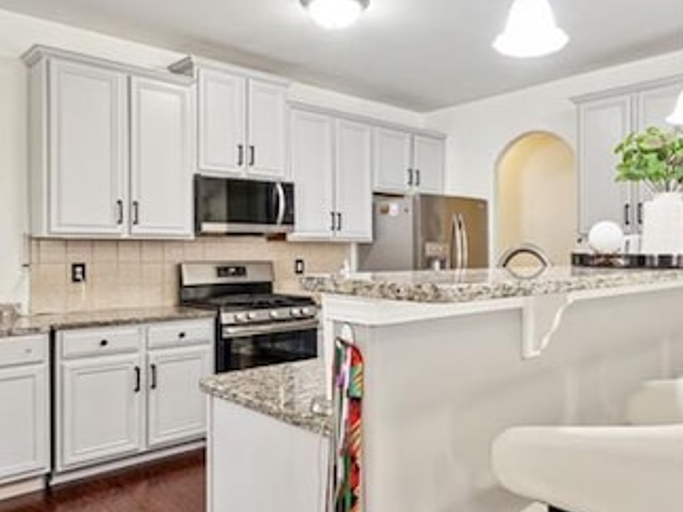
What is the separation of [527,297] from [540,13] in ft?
3.40

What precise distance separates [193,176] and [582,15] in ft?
8.83

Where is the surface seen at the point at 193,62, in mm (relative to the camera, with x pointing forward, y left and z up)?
(4149, 960, 1287)

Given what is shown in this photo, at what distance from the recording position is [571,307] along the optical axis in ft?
5.51

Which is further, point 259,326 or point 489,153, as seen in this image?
point 489,153

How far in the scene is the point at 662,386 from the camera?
4.99 ft

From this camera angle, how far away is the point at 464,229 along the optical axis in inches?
211

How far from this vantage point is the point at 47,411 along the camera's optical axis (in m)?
3.42

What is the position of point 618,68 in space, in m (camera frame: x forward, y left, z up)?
(4.46, -2.15, 1.45)

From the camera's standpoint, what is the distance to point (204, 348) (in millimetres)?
3953

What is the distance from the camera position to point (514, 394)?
150 centimetres

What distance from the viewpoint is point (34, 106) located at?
12.4 ft

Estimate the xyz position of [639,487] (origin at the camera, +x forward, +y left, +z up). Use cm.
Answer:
(93, -49, -38)

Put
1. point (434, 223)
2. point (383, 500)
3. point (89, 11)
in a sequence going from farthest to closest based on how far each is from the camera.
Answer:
1. point (434, 223)
2. point (89, 11)
3. point (383, 500)

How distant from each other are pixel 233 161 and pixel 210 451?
9.38ft

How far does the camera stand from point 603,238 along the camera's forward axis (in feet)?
6.57

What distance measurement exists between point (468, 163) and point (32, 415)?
4076mm

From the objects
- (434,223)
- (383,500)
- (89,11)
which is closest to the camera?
(383,500)

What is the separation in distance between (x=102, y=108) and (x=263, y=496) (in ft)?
9.72

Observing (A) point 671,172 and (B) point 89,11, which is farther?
(B) point 89,11

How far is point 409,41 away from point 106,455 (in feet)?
10.4

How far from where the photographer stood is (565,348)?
1663 millimetres
